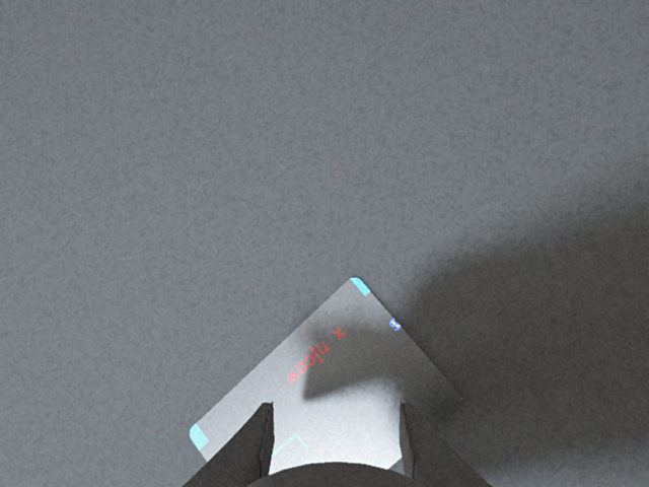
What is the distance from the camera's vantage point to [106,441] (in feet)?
0.717

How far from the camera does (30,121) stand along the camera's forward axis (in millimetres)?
243

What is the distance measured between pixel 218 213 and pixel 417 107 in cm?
8.1

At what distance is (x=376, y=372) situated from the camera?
0.609ft

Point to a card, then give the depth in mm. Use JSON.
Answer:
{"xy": [336, 388], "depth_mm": 190}

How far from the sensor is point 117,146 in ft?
0.746

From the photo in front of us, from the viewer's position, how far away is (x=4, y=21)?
9.94 inches

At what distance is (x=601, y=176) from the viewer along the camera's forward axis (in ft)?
0.555

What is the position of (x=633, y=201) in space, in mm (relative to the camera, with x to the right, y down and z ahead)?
(91, -12, 166)

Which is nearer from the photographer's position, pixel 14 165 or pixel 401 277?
pixel 401 277

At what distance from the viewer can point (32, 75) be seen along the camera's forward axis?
24.5cm

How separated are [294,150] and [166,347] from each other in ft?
0.289

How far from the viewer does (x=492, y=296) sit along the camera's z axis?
177mm

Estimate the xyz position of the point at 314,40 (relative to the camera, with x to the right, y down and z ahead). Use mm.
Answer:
(-3, -73, 203)

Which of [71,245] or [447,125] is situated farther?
[71,245]

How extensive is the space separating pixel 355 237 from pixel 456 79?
6.2cm

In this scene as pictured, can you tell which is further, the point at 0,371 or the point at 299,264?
the point at 0,371
